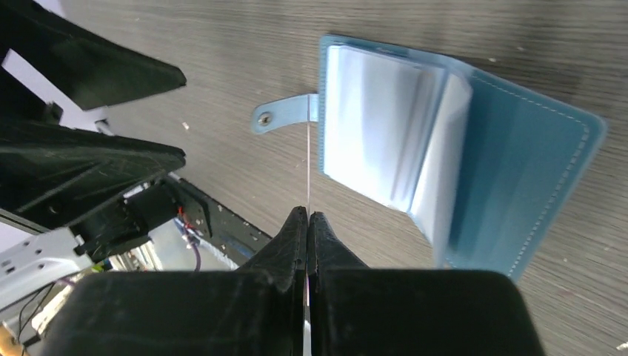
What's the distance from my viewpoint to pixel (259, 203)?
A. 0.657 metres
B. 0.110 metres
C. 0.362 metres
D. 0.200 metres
C
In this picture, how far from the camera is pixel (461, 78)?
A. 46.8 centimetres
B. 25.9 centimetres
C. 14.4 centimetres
C
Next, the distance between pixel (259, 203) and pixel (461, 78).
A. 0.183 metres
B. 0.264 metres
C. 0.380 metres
B
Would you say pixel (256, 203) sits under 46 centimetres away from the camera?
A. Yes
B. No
A
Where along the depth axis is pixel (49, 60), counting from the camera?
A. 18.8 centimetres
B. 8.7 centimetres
A
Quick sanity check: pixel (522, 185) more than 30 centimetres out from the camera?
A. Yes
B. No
B
